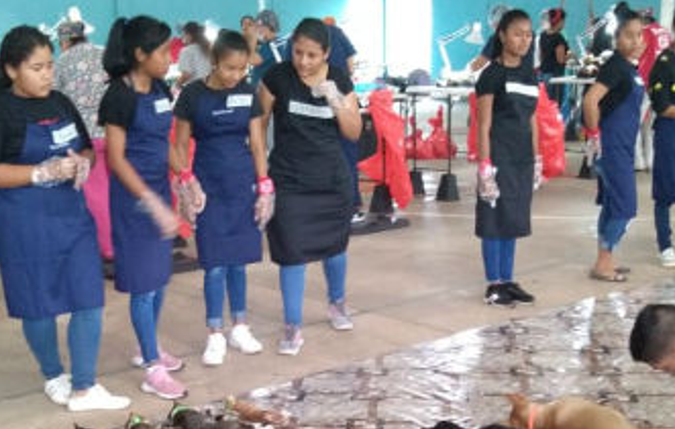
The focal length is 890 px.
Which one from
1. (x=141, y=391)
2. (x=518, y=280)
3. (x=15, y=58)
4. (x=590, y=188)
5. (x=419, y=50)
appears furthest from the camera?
(x=419, y=50)

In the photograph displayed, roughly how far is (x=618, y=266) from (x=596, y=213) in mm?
1951

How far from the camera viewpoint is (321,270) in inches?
248

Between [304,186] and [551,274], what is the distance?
7.30ft

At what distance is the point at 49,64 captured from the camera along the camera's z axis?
131 inches

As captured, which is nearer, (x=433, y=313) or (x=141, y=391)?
(x=141, y=391)

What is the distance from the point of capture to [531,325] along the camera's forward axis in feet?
15.8

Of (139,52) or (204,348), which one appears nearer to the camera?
(139,52)

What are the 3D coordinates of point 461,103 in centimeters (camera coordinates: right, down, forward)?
(245, -218, 1818)

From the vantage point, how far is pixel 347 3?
738 inches

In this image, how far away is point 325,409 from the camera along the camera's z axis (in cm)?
371

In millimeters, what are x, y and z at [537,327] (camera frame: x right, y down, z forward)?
(1055, 603, 4771)

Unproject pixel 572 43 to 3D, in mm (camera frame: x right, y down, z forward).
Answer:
(4152, -3003, 16524)

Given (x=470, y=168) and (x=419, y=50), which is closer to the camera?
(x=470, y=168)

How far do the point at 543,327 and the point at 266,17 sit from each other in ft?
18.6

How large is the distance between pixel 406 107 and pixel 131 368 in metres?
6.80

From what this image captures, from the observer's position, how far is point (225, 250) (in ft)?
14.0

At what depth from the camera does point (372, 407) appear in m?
3.72

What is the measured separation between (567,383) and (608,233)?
1.92m

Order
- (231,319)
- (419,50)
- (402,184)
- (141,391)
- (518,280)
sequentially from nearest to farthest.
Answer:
(141,391) < (231,319) < (518,280) < (402,184) < (419,50)

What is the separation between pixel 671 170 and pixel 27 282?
4199 millimetres

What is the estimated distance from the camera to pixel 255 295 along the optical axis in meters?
5.64

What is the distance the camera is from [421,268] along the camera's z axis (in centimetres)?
616
